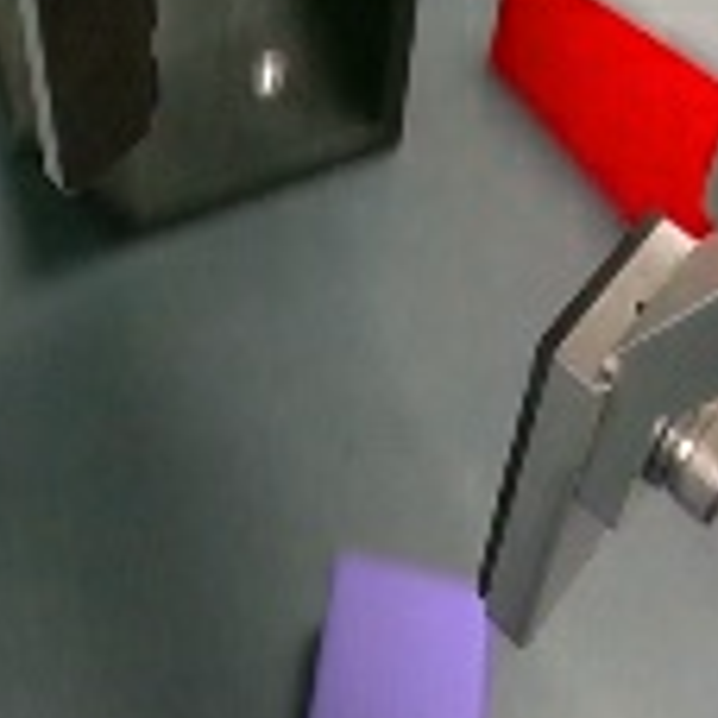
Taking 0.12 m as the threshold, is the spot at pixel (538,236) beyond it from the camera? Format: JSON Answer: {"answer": true}
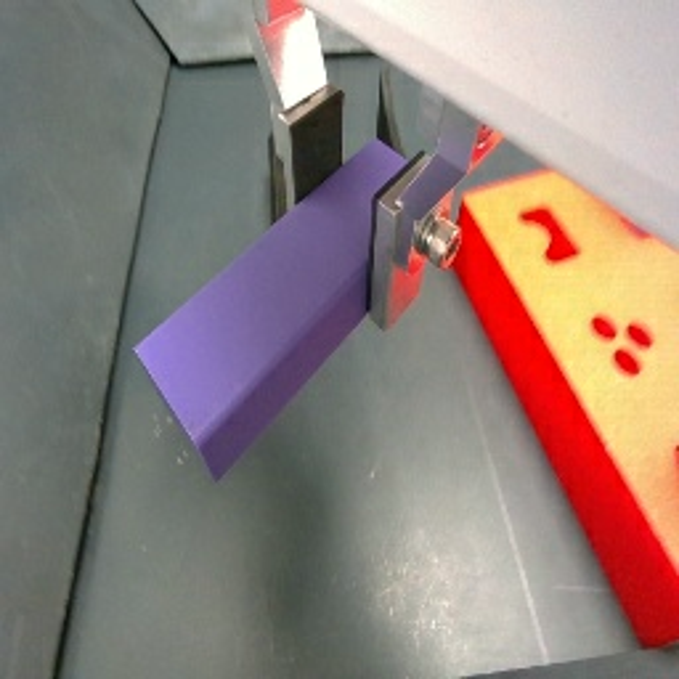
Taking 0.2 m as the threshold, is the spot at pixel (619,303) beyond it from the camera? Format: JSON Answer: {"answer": true}
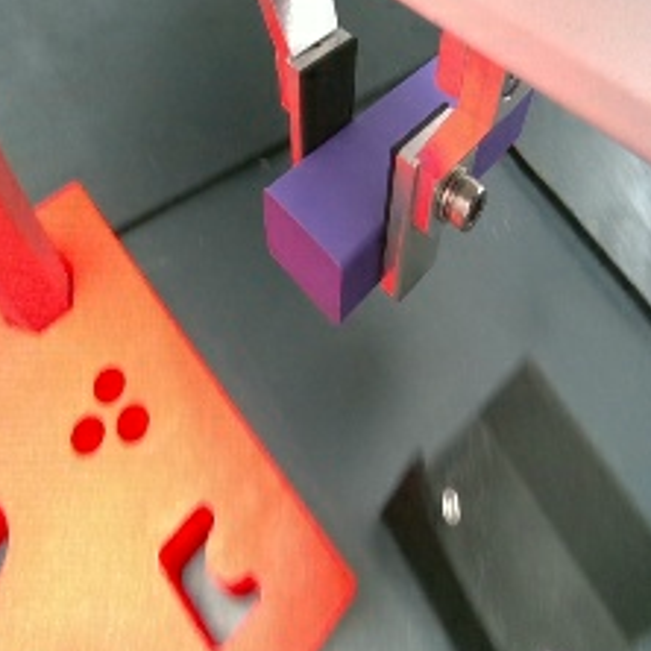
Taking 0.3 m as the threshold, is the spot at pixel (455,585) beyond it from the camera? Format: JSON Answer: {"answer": false}
